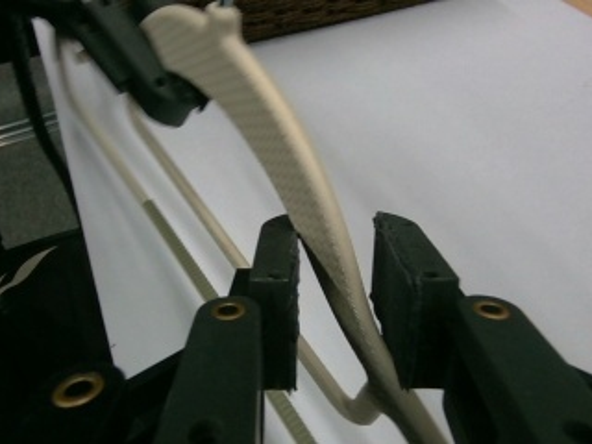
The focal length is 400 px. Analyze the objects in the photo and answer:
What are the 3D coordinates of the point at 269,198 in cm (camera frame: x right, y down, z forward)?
(-1.7, -1.5, 25.7)

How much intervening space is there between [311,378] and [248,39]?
0.29 m

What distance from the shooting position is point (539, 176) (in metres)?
0.27

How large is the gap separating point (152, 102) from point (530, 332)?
0.12 metres

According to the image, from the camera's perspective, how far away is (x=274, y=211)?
250mm

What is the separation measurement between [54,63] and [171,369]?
0.36m

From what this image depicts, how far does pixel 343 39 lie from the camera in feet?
1.20

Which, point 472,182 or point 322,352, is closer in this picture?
point 322,352

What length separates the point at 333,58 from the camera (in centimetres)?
34.8

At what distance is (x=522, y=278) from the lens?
0.739 feet

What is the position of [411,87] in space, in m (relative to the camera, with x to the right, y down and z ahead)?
(0.094, -0.109, 0.325)

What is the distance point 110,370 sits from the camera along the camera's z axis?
0.206 ft

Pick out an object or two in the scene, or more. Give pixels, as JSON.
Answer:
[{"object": "hanger", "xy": [272, 130]}]

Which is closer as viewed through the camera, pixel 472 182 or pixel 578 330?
pixel 578 330

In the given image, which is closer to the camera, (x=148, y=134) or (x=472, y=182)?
(x=472, y=182)

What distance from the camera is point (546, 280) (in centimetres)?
22.4

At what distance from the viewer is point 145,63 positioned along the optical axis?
12.3 centimetres

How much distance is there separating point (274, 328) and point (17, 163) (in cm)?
132.0
